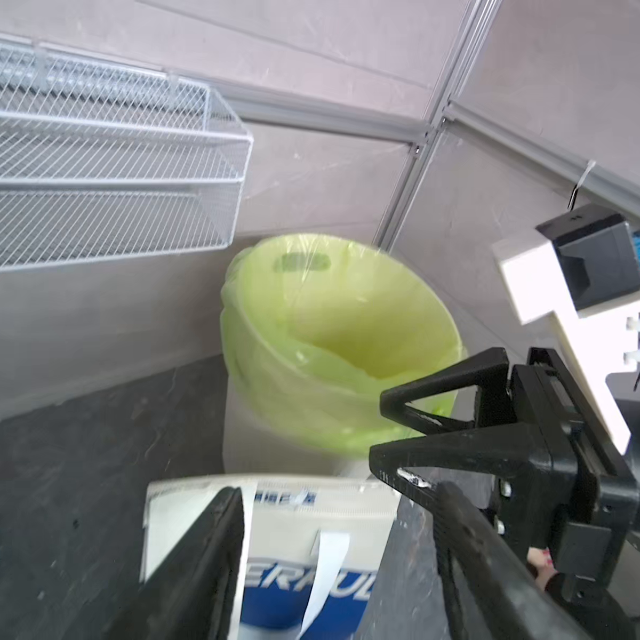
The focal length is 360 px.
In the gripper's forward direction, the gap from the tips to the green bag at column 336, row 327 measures 16.1 in.
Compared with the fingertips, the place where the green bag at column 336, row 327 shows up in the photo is higher.
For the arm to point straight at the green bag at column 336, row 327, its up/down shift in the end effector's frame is 7.3 in down.
